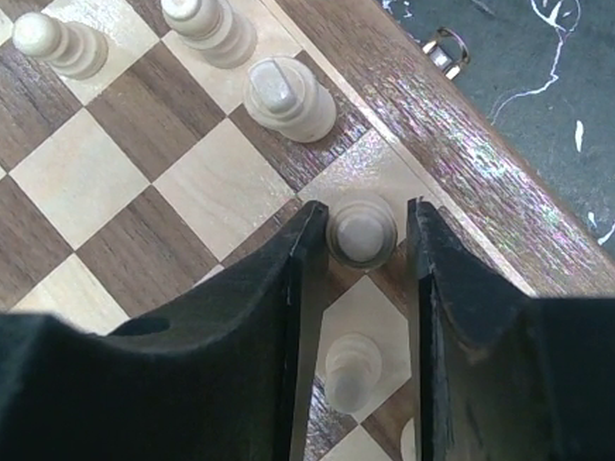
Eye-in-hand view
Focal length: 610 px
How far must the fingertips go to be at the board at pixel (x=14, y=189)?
0.108m
